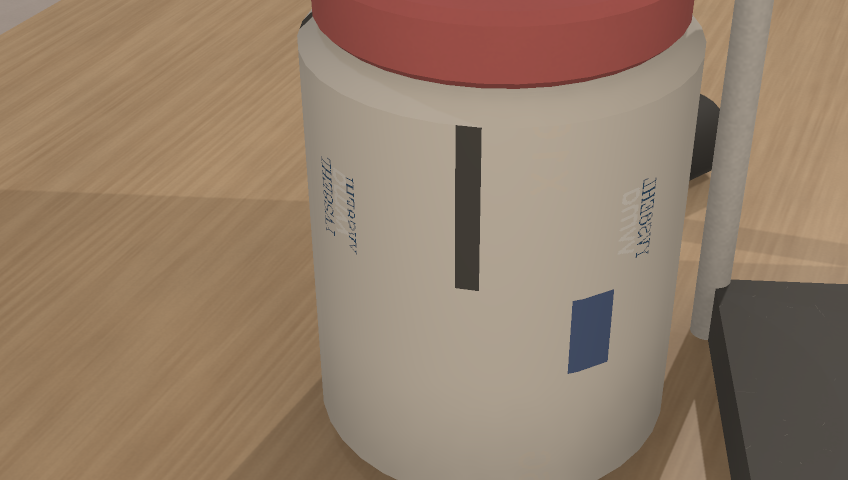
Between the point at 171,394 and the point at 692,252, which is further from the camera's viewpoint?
the point at 692,252

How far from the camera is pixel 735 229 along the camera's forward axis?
311 millimetres

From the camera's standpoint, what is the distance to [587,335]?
0.252 metres

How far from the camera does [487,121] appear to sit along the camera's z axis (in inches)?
8.73

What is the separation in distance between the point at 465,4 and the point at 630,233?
5.8 centimetres

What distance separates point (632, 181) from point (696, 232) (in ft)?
0.468

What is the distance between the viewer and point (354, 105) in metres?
0.232

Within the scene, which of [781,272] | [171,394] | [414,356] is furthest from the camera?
[781,272]

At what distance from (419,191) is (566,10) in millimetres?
44

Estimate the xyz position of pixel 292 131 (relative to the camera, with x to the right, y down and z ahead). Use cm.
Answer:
(-4.5, -3.7, 42.8)

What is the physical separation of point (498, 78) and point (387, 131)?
24 millimetres

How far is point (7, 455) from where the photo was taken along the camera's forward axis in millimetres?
295

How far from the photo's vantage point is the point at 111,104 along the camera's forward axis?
446mm

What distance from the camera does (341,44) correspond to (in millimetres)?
234

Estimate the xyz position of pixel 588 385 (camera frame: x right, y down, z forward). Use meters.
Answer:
(0.034, 0.031, 0.260)

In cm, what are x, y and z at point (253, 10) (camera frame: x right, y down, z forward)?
(-7.1, -9.5, 51.5)

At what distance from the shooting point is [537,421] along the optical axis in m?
0.261

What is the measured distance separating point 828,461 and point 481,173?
105 mm

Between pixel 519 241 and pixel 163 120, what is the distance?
9.15 inches

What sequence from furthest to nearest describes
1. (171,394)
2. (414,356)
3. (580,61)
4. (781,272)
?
(781,272) > (171,394) > (414,356) > (580,61)

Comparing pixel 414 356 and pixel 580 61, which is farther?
pixel 414 356

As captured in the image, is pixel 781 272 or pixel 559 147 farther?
pixel 781 272

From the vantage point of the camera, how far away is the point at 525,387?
0.255 meters
